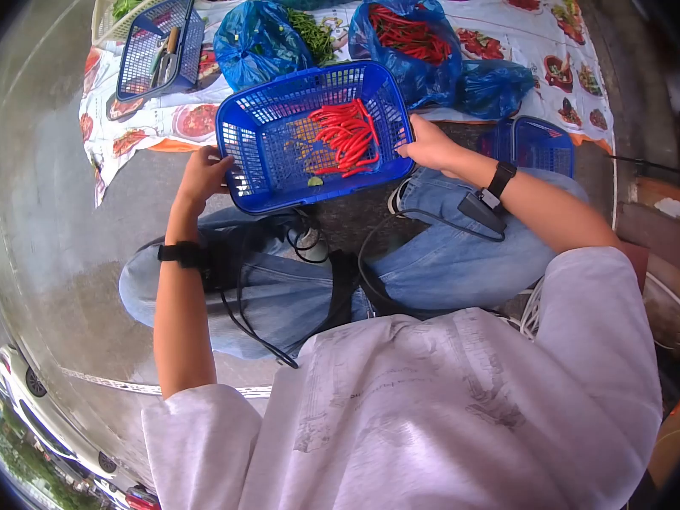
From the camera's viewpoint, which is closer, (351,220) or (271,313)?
(271,313)

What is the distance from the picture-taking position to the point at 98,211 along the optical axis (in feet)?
2.180

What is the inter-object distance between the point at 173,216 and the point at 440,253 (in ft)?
1.307

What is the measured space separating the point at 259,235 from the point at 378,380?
1.338 feet

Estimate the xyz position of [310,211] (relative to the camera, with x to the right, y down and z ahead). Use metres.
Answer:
(-0.084, -0.124, 0.733)

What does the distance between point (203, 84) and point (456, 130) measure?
2.572ft

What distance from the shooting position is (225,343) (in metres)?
0.375

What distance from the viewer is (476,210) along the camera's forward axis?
301 millimetres

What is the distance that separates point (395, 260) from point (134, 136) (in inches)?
34.74

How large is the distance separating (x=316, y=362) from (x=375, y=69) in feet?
1.554

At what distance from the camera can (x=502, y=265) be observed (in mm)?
336

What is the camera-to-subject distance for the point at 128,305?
11.83 inches

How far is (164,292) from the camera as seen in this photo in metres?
0.269

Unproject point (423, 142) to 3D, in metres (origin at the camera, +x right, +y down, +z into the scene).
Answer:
(0.125, -0.167, 0.351)

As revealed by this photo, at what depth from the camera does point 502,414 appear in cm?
16.6

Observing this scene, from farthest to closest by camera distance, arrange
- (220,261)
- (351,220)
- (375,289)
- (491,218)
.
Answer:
(351,220)
(375,289)
(220,261)
(491,218)

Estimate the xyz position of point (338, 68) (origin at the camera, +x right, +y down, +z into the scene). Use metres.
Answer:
(0.000, -0.324, 0.371)

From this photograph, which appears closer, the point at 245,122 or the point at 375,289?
the point at 375,289

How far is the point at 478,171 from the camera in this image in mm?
296

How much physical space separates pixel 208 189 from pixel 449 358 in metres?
0.391

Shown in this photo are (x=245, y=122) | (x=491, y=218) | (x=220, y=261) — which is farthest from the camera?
(x=245, y=122)

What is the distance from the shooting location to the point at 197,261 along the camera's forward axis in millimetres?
316

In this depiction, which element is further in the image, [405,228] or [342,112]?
[405,228]
